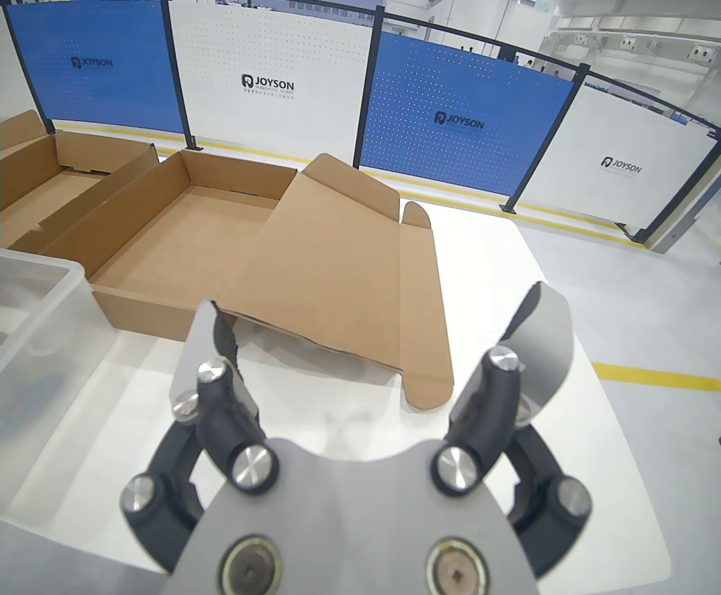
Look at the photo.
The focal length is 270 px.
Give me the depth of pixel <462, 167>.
Around 2288 millimetres.

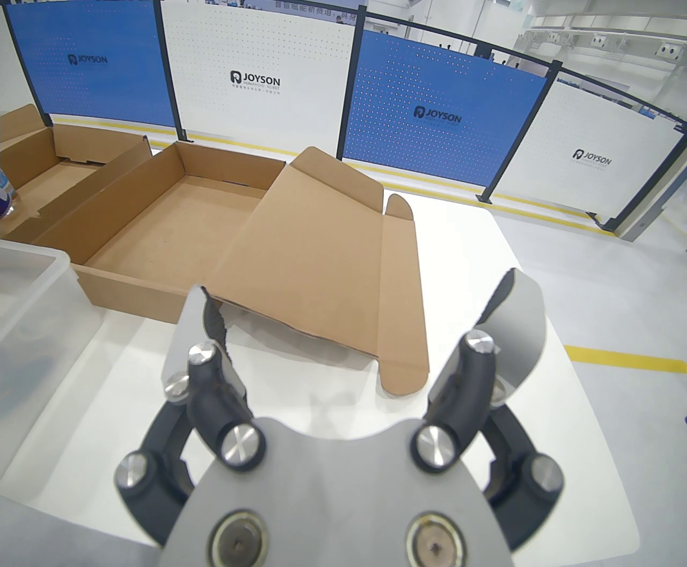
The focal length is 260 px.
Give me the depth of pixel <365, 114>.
Around 2095 millimetres.

